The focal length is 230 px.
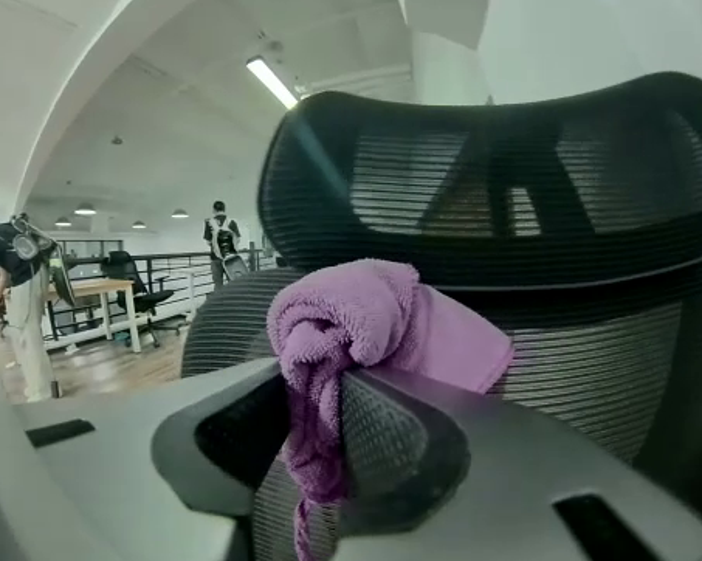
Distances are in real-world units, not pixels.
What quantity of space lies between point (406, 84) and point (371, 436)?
3137mm

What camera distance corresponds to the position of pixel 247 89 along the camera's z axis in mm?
2337

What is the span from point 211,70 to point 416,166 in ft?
11.219

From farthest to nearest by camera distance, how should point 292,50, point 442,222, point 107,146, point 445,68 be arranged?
point 107,146, point 292,50, point 445,68, point 442,222

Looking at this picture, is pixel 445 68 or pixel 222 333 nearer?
pixel 222 333

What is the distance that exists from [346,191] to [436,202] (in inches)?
2.04

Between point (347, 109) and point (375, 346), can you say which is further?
point (347, 109)

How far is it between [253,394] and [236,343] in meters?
0.091

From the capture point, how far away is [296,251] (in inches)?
4.89

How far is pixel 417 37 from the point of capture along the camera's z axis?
1.297m

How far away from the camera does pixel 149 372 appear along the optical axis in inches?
62.50

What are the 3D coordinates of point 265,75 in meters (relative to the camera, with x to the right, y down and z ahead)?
(-0.848, -2.158, 1.808)

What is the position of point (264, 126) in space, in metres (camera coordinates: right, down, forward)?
(-1.465, -2.672, 3.358)

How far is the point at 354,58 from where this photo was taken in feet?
6.606

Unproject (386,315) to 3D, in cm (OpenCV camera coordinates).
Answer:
(1.5, 1.5, 10.0)

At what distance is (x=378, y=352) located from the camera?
9.7 centimetres

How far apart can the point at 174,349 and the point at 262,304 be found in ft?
9.050

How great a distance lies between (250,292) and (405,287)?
0.112 meters

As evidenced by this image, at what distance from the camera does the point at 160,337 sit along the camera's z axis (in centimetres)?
237.0

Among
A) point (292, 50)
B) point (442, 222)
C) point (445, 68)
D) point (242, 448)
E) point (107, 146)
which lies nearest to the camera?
point (242, 448)

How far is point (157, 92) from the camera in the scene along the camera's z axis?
1.869 meters

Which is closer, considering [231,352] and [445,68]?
[231,352]

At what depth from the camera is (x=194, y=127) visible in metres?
2.905
